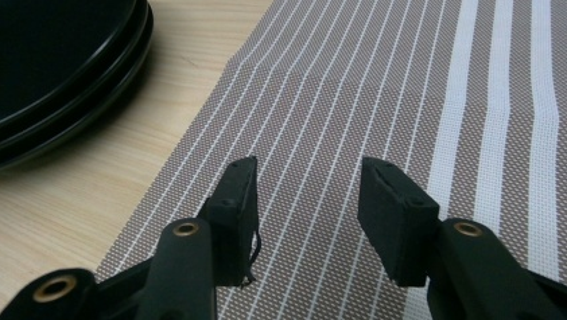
- Out of point <129, 137> and point <331, 152>, which one is the farther away? Tell me briefly.
- Point <129, 137>, by depth.
- Which one is closer to the lens, point <439, 170> or the placemat at pixel <375, 100>, in this image? Tell me briefly.
- Point <439, 170> is closer to the camera.
- I want to know how far the placemat at pixel <375, 100> is from point <344, 308>. Tell me briefly.
- About 123 mm, straight-line.
- nearer the camera? point <512, 148> or point <344, 308>
Tell me briefly.
- Point <344, 308> is closest.
